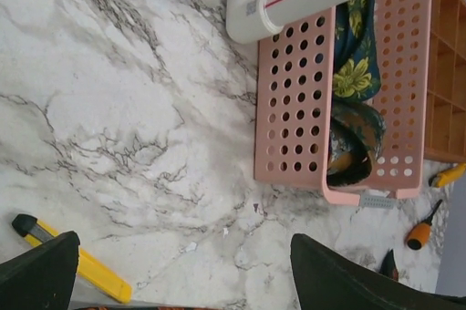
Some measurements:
Operator: Where should a robot be, left or right of the yellow utility knife located at 36,232, to pull it away from the side edge of the picture it's nearest?
Robot: right
Operator: If I pad the canvas so the yellow utility knife located at 36,232 ends up centred, which side needs the extra padding, left or right?
Robot: left
